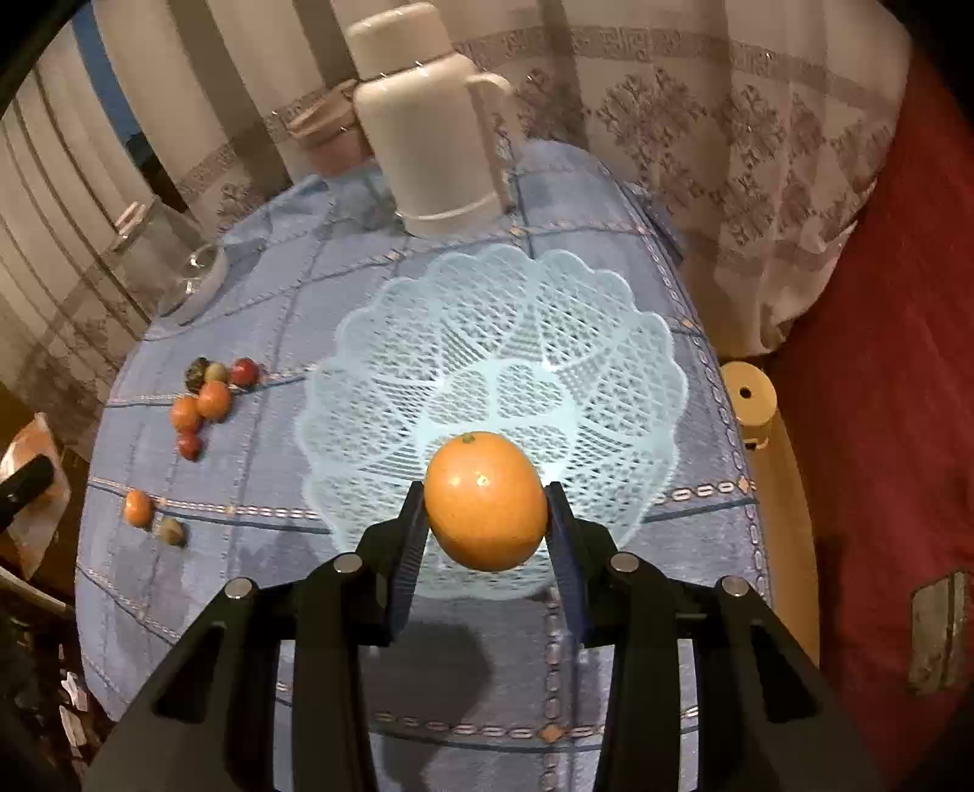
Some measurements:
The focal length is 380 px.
**If this image were a map with north pointing down, which of the white thermos jug or the small orange at 485,496 would lie further north?**
The small orange.

**Would it be correct to say the white thermos jug sits farther from the lens than the small orange at 485,496?**
Yes.

